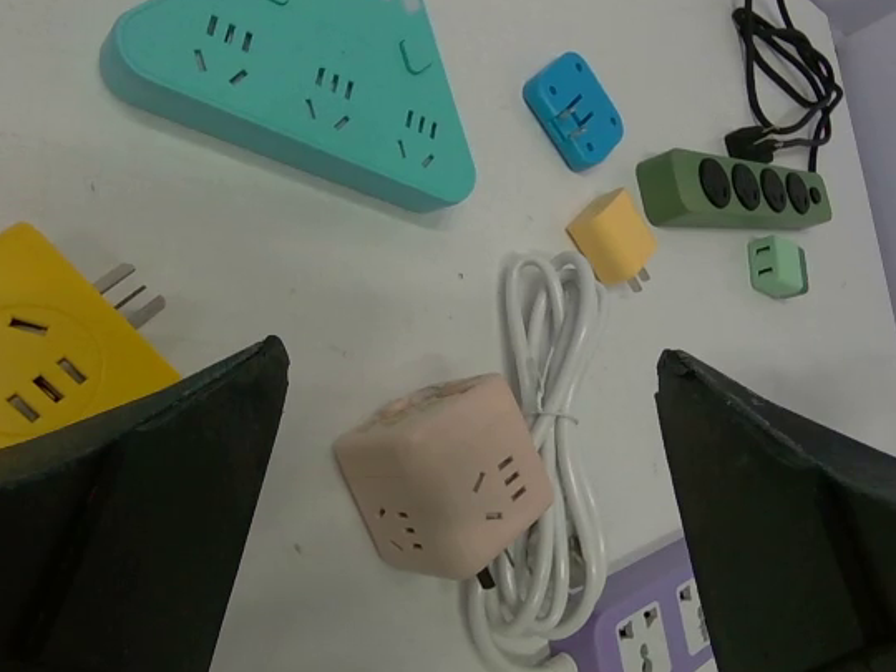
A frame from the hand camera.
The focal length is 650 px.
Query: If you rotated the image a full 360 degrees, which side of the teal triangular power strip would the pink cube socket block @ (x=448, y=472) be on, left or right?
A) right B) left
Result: A)
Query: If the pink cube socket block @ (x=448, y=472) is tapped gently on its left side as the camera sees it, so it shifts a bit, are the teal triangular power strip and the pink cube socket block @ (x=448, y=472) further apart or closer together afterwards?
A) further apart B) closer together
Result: A)
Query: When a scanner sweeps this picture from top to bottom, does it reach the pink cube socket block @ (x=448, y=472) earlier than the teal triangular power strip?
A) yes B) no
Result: B)
